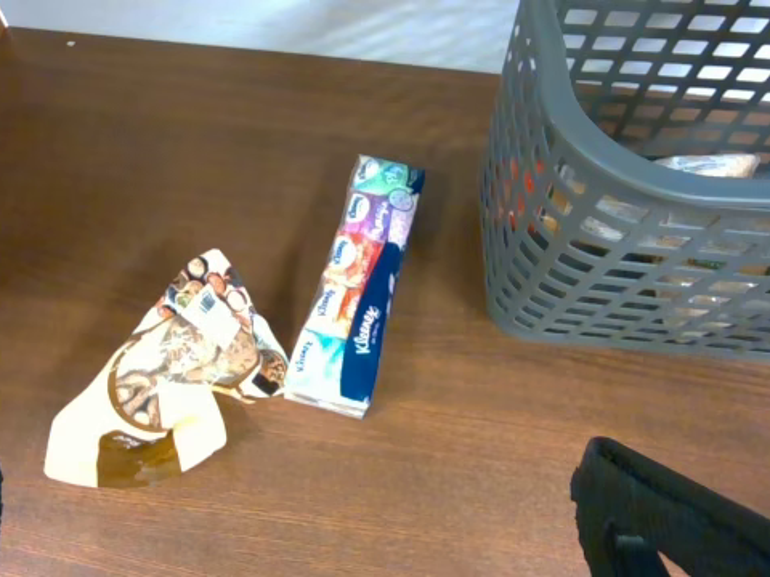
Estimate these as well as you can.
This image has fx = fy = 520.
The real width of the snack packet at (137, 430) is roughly 117 mm.
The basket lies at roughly 477 mm from the camera.
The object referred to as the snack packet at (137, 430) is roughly 193 mm long.
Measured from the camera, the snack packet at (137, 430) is 425 mm away.
